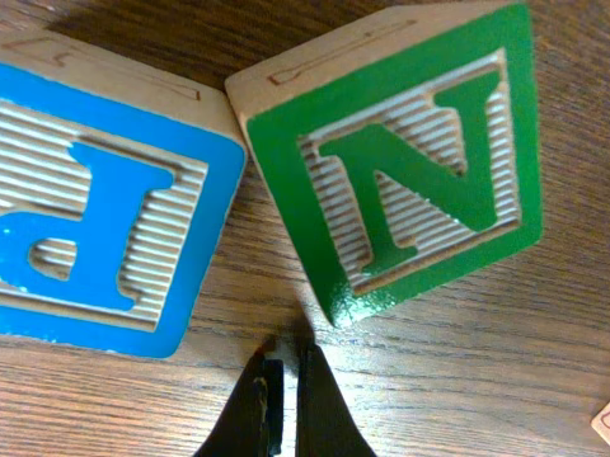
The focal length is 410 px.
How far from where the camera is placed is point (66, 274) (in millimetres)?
43

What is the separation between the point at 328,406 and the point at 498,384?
0.071 metres

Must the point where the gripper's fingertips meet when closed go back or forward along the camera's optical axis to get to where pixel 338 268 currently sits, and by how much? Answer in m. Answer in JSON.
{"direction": "back", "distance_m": 0.045}

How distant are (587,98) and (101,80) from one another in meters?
0.087

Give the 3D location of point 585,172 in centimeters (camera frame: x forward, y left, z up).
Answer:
(9.1, -5.9, 1.2)

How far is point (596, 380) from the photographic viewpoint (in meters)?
0.127

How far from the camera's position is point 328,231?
47mm

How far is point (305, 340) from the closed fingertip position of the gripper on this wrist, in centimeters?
1.1

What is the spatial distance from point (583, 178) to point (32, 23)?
4.18 inches

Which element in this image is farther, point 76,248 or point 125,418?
point 125,418

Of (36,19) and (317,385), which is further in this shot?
(317,385)

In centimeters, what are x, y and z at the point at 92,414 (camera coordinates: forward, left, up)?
(9.2, 4.9, -4.3)

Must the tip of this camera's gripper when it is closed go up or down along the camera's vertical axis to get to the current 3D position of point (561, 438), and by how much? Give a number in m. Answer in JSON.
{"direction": "down", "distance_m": 0.034}

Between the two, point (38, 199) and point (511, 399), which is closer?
point (38, 199)

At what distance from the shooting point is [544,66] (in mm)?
78

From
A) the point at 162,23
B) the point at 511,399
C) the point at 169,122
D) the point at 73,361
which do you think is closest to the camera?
the point at 169,122

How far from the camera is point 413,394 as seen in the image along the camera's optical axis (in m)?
0.113

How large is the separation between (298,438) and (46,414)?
65 millimetres

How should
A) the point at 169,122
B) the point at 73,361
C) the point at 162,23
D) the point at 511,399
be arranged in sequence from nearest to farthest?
the point at 169,122
the point at 162,23
the point at 73,361
the point at 511,399

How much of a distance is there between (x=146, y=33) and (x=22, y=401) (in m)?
0.082

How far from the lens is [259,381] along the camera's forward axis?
7.8 cm

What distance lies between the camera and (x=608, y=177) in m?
0.093

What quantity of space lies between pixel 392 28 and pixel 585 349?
112 mm

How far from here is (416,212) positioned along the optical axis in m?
0.049

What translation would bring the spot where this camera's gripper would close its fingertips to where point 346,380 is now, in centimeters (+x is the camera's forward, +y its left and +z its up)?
(1.0, -1.8, -0.4)

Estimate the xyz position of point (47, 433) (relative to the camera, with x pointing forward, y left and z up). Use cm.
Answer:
(9.1, 6.0, -4.8)

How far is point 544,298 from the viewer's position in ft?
0.349
